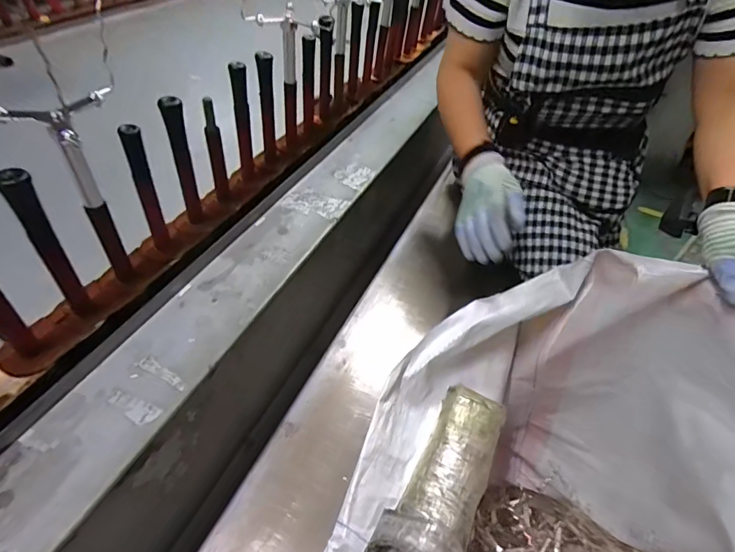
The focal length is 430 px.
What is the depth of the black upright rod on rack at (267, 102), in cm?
55.0
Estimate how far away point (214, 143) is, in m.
0.481
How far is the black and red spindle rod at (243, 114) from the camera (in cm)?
51.8
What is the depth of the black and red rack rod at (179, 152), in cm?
45.3
